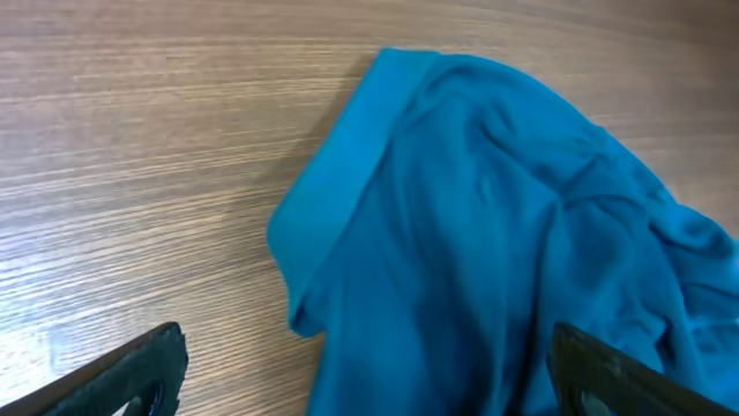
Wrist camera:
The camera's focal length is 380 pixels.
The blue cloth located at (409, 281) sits 22.1 centimetres from the camera.
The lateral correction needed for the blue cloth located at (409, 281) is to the right.
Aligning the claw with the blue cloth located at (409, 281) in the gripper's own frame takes 2.3 centimetres to the right and 6.4 centimetres down.
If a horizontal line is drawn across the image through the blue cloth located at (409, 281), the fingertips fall below it.
